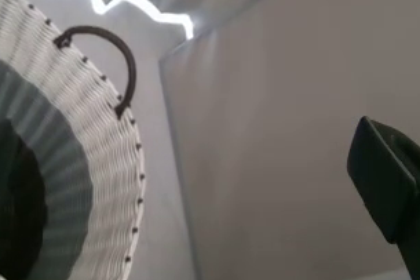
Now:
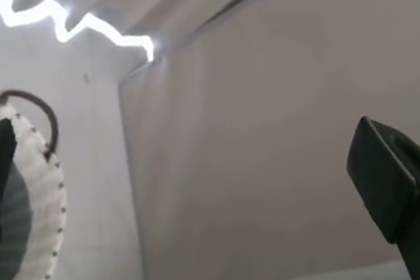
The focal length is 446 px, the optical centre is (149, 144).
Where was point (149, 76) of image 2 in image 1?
[194, 53]
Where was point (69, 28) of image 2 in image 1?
[106, 0]
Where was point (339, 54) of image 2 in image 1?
out of view
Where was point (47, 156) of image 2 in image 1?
[119, 112]
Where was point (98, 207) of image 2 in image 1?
[144, 195]
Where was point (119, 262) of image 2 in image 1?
[168, 257]
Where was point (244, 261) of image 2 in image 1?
[324, 251]
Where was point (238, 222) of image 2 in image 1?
[314, 207]
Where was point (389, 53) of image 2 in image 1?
out of view
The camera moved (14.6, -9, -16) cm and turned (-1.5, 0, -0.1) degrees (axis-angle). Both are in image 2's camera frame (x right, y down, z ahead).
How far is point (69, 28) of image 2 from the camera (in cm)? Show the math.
Same point in image 1: (106, 0)
Lens distortion: small
Without the rotation = (106, 0) rotated by (1.5, 0, 0.1) degrees = (106, -13)
Shift in y = -13 − 28 = -41 px
Pixels from centre = -13 − 144 = -157 px
Depth = (focal length × move down − pixels from centre × move ahead) ÷ shift = (446 × (-9) − (-157) × (-16)) ÷ (-41) = (-4014 − 2512) ÷ (-41) = -6526 ÷ (-41) = 159.2 cm
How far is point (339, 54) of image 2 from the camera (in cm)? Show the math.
Same point in image 1: out of view, so can't triangulate
Estimated depth ≈ 107.8 cm
